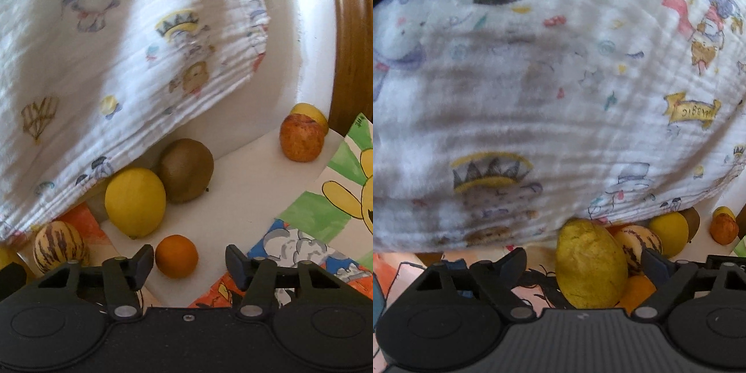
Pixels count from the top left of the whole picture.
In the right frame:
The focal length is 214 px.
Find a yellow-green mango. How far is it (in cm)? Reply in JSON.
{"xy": [590, 264], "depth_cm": 13.5}
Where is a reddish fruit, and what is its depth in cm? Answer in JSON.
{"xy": [724, 229], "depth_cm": 35.4}
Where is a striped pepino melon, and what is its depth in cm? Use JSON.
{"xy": [639, 244], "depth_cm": 17.8}
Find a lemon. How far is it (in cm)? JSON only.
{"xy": [669, 232], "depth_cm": 23.8}
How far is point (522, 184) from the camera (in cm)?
9.9
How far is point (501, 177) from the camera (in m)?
0.09
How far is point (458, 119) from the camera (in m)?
0.06
